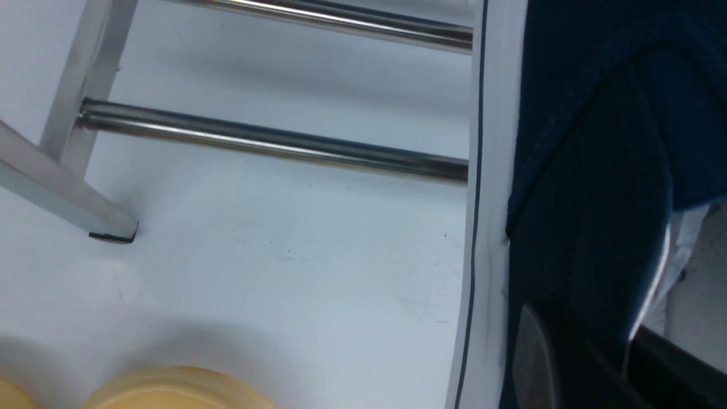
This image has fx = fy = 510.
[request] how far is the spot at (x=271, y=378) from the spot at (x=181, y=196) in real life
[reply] roughly 0.104 meters
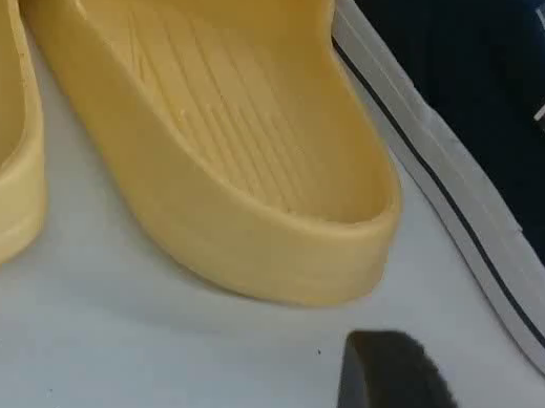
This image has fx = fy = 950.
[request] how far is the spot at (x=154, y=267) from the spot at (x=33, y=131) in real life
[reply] roughly 0.051 meters
